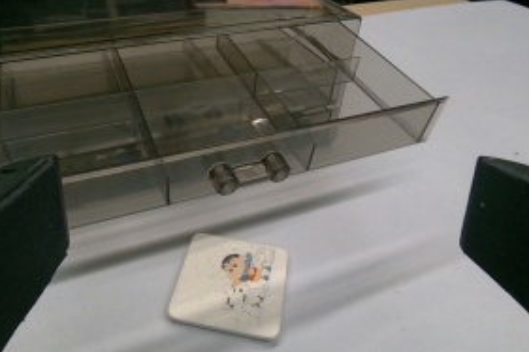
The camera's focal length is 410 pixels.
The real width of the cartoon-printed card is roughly 5.8 centimeters.
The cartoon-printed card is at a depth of 21.6 centimeters.
